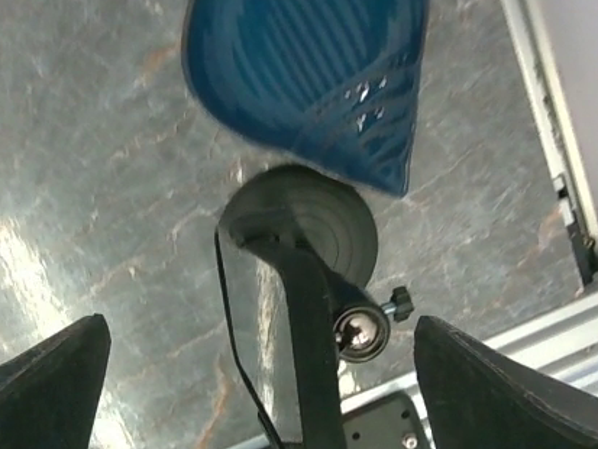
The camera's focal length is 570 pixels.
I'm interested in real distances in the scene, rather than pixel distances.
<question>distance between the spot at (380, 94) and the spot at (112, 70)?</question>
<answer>17 cm.</answer>
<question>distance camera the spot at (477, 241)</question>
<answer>42 cm.</answer>
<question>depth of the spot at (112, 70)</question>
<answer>36 cm.</answer>
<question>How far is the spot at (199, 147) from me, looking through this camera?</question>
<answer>38 cm.</answer>
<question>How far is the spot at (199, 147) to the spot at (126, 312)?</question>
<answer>13 cm.</answer>
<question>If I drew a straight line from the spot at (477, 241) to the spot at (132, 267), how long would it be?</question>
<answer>25 cm.</answer>
